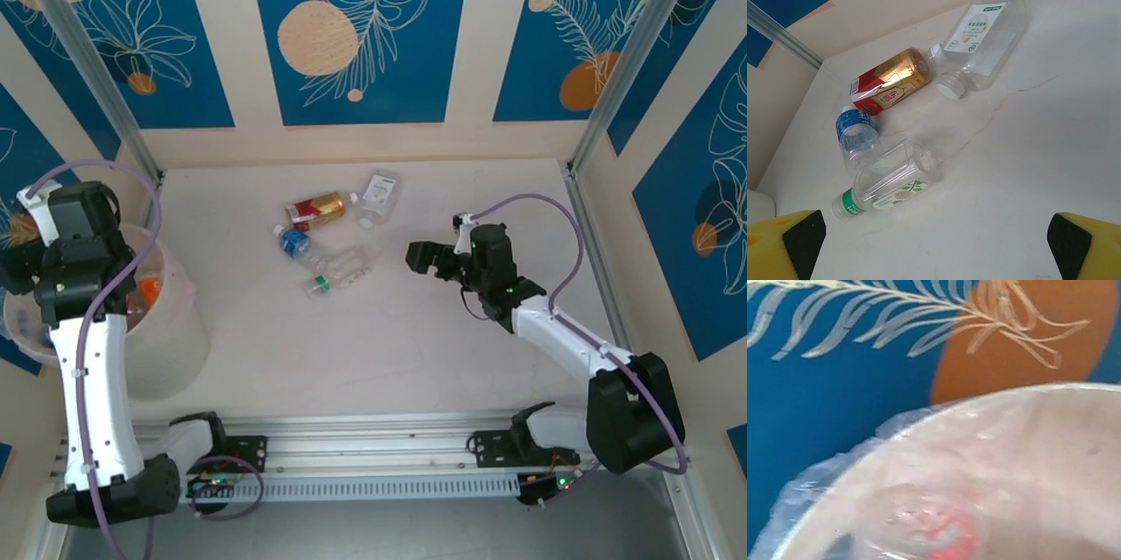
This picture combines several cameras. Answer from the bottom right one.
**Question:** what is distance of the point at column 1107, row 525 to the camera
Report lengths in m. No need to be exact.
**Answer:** About 0.30 metres.

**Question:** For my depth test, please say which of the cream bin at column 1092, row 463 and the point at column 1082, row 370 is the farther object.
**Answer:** The point at column 1082, row 370.

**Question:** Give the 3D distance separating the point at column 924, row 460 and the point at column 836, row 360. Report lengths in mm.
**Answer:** About 70 millimetres.

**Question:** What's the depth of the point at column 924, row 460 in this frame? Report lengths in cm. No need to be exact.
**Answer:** About 25 centimetres.

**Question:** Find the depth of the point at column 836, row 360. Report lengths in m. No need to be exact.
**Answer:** About 0.23 metres.

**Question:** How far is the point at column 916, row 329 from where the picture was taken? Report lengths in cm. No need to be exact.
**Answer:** About 25 centimetres.

